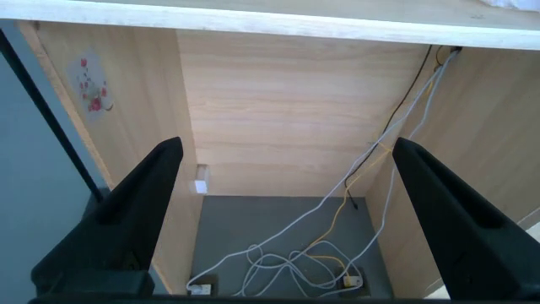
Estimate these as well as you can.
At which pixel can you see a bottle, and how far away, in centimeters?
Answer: No bottle in this image
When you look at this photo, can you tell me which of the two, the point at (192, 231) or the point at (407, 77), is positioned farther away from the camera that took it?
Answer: The point at (192, 231)
